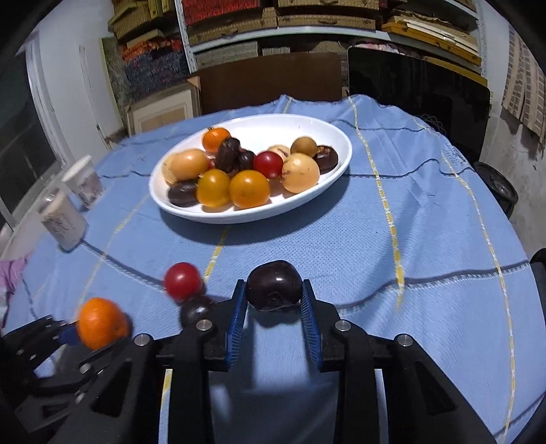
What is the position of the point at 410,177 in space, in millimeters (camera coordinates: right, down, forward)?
(168, -69, 214)

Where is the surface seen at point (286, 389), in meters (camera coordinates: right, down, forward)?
(0.008, 0.098, 0.104)

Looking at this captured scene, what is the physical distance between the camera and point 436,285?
129 mm

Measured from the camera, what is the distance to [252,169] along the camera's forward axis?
0.666 ft

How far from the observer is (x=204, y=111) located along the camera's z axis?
109.8 centimetres

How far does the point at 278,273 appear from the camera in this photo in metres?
0.111

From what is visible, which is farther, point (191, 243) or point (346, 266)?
point (191, 243)

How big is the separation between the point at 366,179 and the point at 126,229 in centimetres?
30.5

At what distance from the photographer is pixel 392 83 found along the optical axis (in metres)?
1.860

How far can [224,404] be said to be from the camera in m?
0.099

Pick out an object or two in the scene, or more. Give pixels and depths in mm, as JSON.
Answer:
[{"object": "dark plum", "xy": [275, 289], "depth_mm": 107}]

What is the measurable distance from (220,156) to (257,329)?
162mm

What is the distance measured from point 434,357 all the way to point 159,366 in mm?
163

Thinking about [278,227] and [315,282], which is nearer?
[315,282]

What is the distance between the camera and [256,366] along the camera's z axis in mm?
117

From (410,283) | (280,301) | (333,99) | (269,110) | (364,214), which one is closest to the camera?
(280,301)

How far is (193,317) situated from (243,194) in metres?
0.111

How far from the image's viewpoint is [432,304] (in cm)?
12.1
